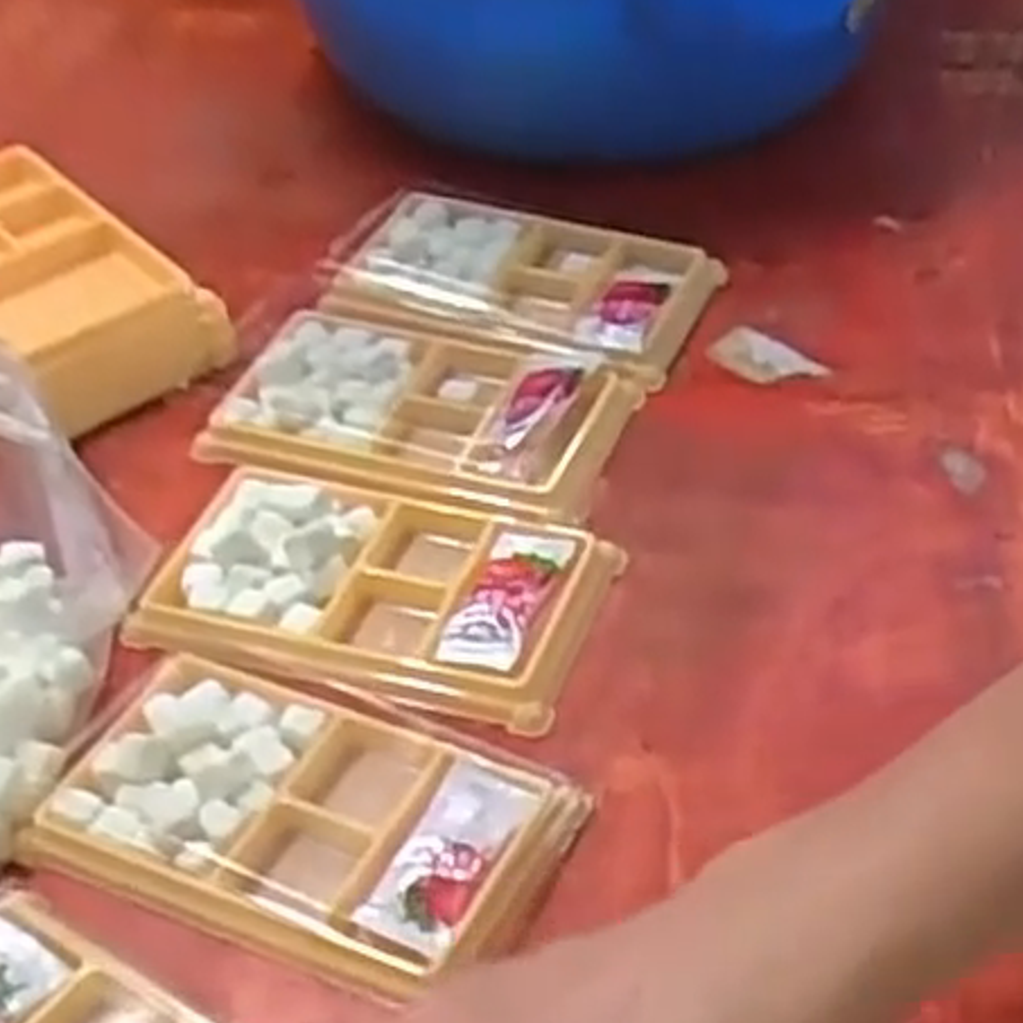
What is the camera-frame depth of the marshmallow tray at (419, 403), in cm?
54.5
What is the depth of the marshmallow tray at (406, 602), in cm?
48.8
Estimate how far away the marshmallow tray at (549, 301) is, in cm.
59.6
